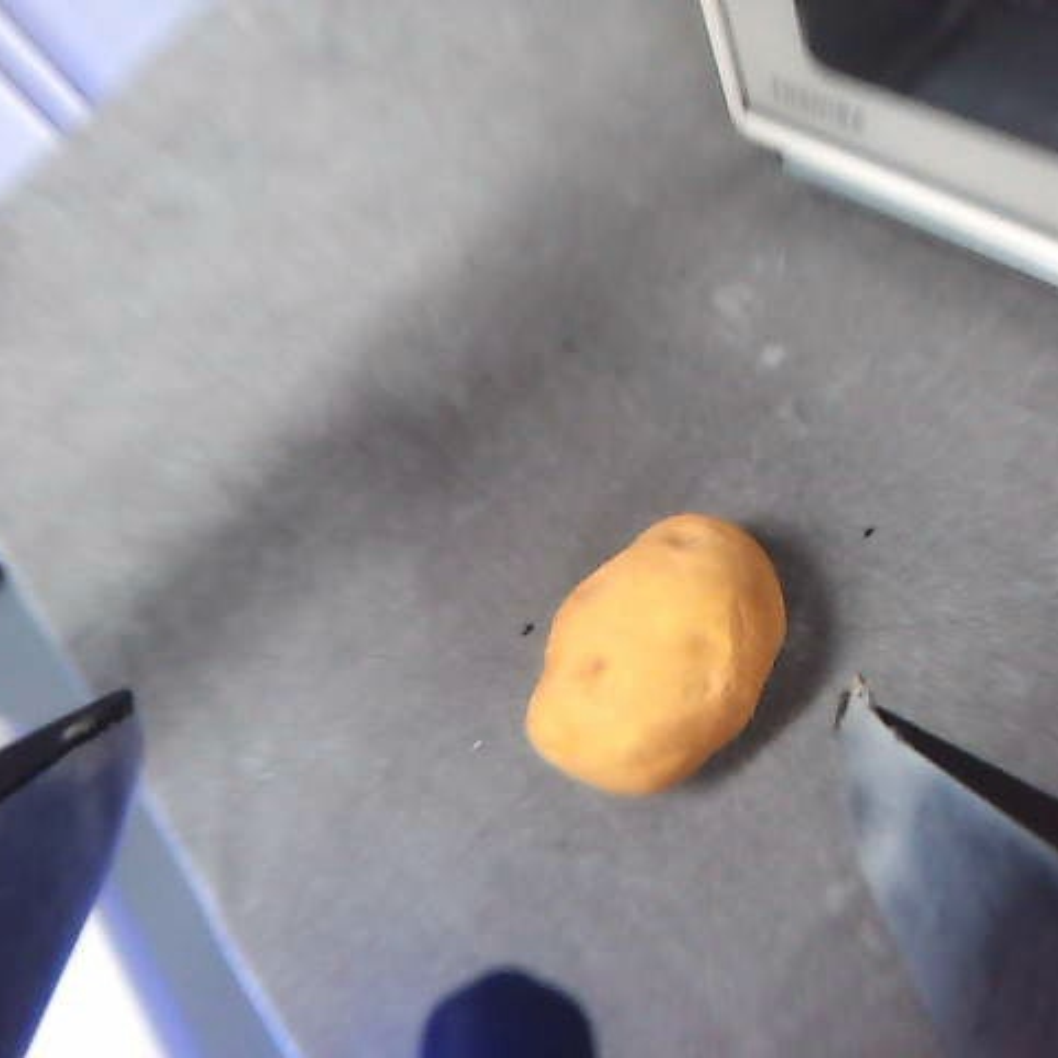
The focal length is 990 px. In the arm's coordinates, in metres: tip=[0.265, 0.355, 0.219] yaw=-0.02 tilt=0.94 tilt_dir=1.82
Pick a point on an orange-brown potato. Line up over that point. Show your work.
Orange-brown potato: at (660, 649)
Where the gripper would land: (712, 932)
Gap right in the image ≈ 0.000 m
Gap up in the image ≈ 0.068 m
Image right, in the arm's axes = (cos(yaw), sin(yaw)) = (cos(-0.02), sin(-0.02)) = (1.000, -0.020)
Image up, in the arm's axes = (-sin(yaw), cos(yaw)) = (0.020, 1.000)
Move = gap right × image right + gap up × image up = 0.000 × (1.000, -0.020) + 0.068 × (0.020, 1.000) = (0.001, 0.068) m
New position = tip + move = (0.265, 0.355) + (0.001, 0.068) = (0.266, 0.423) m
Length of the move = √(0.001² + 0.068²) = 0.068 m
Already lined up (within 0.02 m)? 0.068 ≥ 0.02, so no
